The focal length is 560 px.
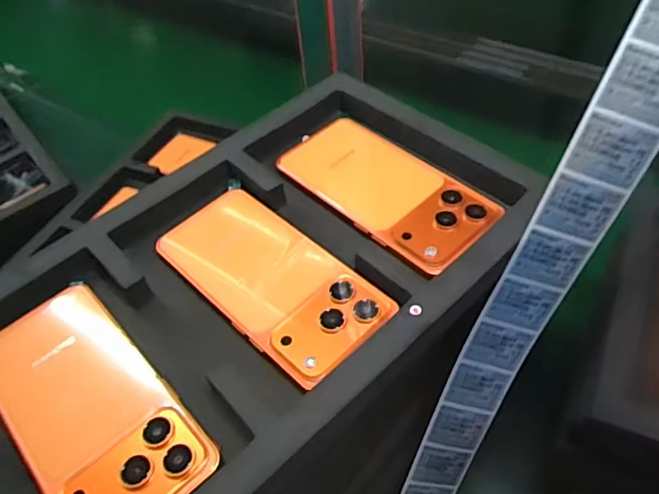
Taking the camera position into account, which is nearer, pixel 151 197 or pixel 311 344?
pixel 311 344

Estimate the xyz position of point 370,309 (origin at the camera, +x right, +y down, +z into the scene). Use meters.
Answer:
(0.024, 0.037, 0.325)

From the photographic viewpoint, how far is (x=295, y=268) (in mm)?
359

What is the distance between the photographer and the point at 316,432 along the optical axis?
0.277 metres

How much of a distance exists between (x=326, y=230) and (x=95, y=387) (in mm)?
176

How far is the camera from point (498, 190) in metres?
0.382

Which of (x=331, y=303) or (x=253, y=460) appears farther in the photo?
(x=331, y=303)

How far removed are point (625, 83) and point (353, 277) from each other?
186 mm

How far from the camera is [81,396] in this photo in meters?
0.334

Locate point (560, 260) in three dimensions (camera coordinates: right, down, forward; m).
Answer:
(0.144, 0.008, 0.345)

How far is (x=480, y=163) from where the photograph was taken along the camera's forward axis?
0.392 metres

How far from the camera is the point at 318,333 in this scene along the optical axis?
0.323 metres

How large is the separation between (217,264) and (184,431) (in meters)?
0.115

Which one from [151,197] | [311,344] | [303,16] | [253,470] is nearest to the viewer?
[253,470]

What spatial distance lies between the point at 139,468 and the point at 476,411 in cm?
23.9

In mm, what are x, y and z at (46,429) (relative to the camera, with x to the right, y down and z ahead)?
(-165, 106, 325)

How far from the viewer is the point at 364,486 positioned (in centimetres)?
42.2

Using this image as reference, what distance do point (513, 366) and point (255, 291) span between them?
18.8cm

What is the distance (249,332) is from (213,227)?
93mm

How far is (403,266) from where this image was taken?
341 millimetres

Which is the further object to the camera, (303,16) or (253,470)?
(303,16)

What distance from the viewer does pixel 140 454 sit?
28.3 cm

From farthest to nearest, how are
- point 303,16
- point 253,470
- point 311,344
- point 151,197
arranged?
point 303,16, point 151,197, point 311,344, point 253,470
